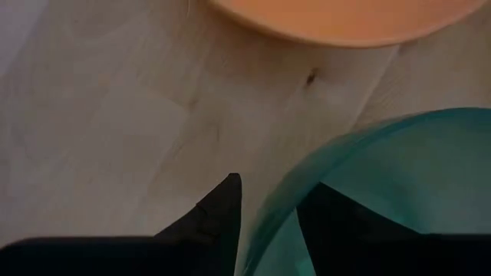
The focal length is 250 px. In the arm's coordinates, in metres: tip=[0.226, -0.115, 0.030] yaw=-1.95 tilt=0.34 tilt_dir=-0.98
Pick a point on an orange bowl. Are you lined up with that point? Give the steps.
Orange bowl: pixel (404, 24)
Going straight down, the gripper lands at: (252, 169)
Error right in the picture ≈ 0.054 m
Error up in the picture ≈ 0.068 m
Picture right, in the arm's axes = (cos(yaw), sin(yaw)) = (cos(-1.95), sin(-1.95)) = (-0.370, -0.929)
Picture up, in the arm's axes = (-sin(yaw), cos(yaw)) = (0.929, -0.370)
Move = error right × picture right + error up × picture up = 0.054 × (-0.370, -0.929) + 0.068 × (0.929, -0.370) = (0.043, -0.075) m
New position = tip + move = (0.226, -0.115) + (0.043, -0.075) = (0.269, -0.190) m
Length of the move = √(0.043² + (-0.075)²) = 0.086 m
Lined up (within 0.02 m)? 0.086 ≥ 0.02, so no
